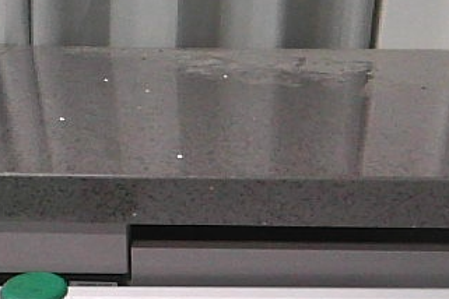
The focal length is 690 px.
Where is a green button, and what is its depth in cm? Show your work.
Pixel: (28, 292)
Opposite edges: (0, 292), (66, 292)
Apparent size = 66 − 0 = 66 px
Real size ≈ 3.7 cm
Distance from the camera = focal length × real size / apparent size = 690 × 3.7 / 66 = 38.7 cm
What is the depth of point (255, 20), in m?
1.097
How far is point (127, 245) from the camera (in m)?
0.557
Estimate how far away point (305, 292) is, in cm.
55.8
